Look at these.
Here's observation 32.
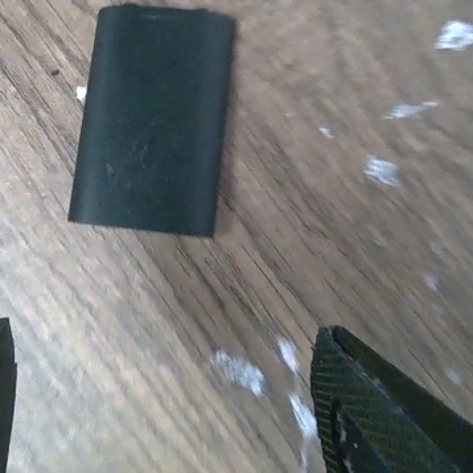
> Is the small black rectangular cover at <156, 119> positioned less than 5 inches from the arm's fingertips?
Yes.
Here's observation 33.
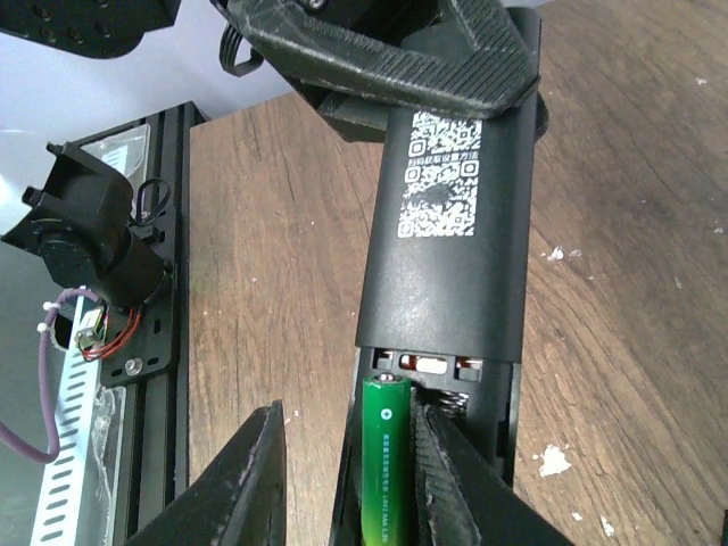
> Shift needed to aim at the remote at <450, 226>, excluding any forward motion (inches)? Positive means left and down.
(-0.7, -1.5)
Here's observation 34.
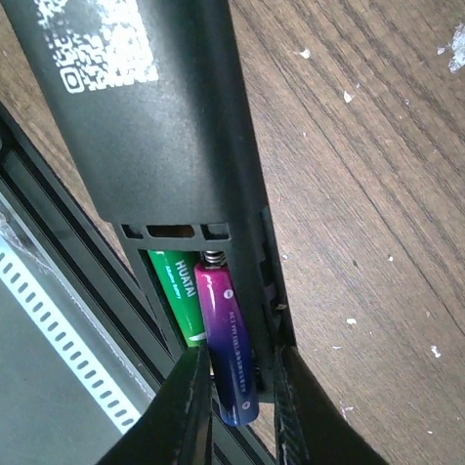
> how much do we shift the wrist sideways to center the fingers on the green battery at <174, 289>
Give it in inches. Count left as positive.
0.8
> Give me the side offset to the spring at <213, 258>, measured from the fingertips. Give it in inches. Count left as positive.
0.4
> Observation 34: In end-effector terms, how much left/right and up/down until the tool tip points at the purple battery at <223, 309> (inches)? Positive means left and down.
(0.3, -0.8)
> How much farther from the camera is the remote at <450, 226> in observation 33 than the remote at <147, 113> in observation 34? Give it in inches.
1.6
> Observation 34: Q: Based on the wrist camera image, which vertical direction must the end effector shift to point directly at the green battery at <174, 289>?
up
